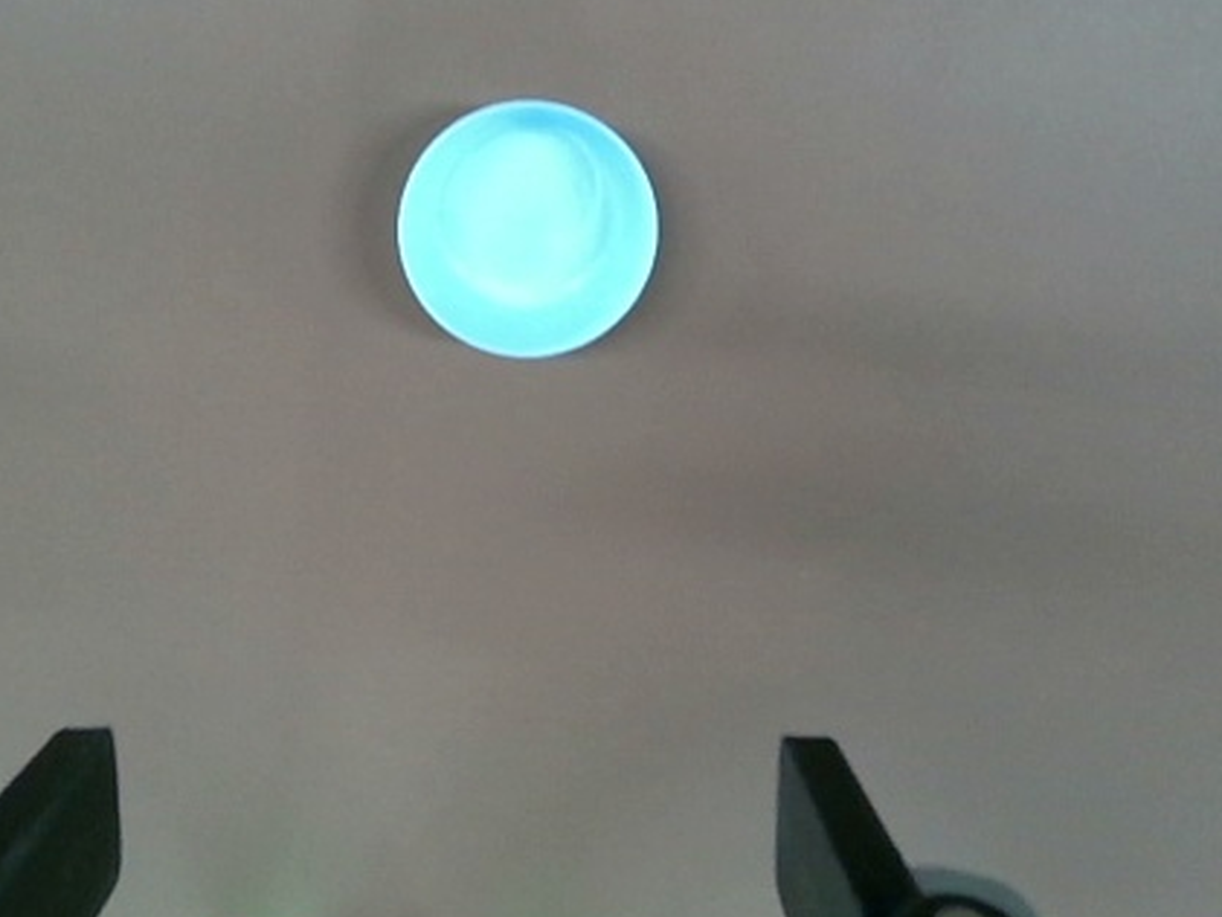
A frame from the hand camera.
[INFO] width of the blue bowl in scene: 12.4 cm
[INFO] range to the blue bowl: 55.8 cm
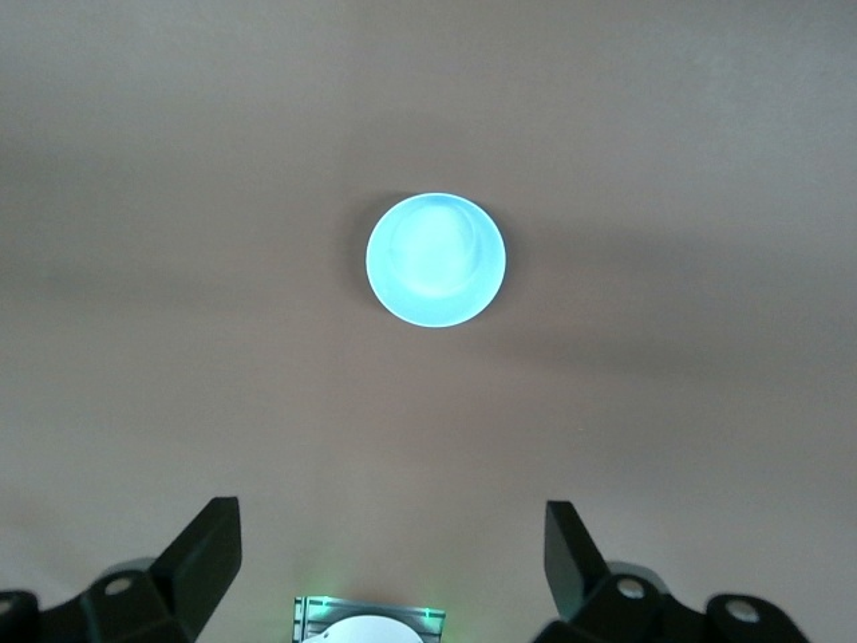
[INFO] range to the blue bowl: 48.5 cm
